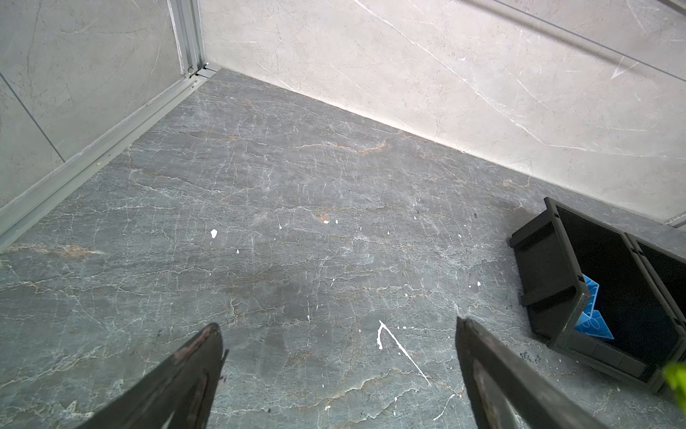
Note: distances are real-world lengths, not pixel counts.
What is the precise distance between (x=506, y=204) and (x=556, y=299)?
20.6 cm

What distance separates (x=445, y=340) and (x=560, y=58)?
483 mm

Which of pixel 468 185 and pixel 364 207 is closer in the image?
pixel 364 207

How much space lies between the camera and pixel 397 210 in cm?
35.9

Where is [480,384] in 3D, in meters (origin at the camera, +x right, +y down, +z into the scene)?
(0.048, 0.059, 0.083)

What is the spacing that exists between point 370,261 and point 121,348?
23.8 cm

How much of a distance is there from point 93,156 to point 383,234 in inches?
16.46

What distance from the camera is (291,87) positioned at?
1.663 feet

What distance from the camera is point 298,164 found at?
362 mm

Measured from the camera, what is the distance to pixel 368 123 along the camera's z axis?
0.48m

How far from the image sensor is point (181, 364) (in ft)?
0.25

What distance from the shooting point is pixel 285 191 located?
0.33 meters

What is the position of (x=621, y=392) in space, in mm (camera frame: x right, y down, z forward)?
(322, 204, 277)

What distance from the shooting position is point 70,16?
0.930 ft

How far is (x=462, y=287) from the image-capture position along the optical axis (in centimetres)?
30.6

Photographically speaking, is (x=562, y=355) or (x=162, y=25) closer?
(x=562, y=355)

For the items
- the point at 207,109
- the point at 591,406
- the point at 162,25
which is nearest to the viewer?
the point at 591,406
